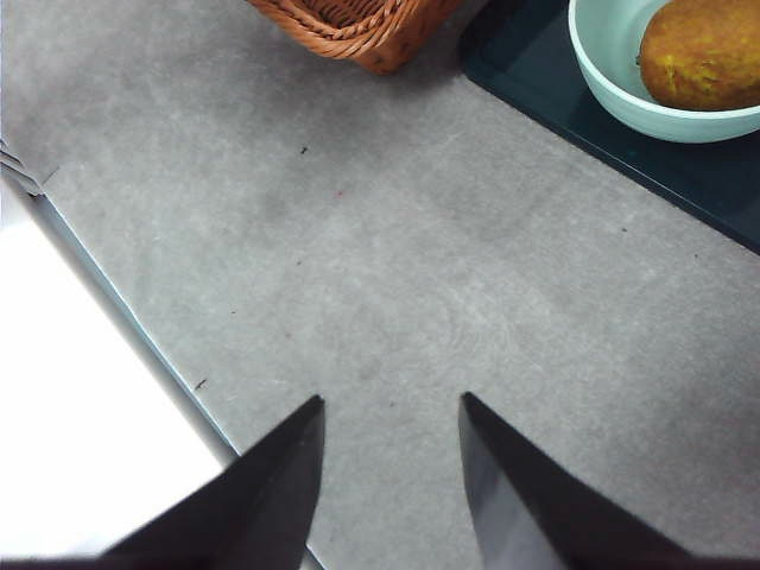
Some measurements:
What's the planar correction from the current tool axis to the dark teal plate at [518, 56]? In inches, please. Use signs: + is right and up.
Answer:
+3.0, +3.2
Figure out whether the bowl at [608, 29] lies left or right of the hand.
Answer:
right
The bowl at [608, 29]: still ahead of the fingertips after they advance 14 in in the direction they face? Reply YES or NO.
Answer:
NO
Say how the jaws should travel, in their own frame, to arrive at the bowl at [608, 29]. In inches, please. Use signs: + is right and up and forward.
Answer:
+4.4, +3.7, +8.0
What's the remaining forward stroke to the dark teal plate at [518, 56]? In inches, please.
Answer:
9.4
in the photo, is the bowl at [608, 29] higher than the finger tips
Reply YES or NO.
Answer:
YES
